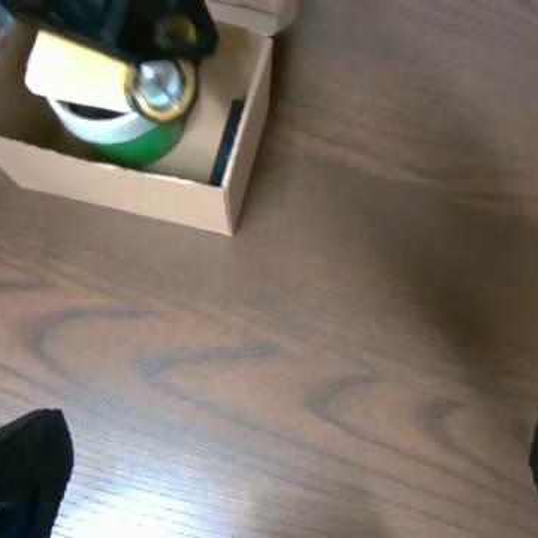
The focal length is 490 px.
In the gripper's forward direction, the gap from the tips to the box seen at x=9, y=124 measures 31 cm.
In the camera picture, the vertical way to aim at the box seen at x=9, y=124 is up.
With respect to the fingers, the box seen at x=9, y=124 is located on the left.
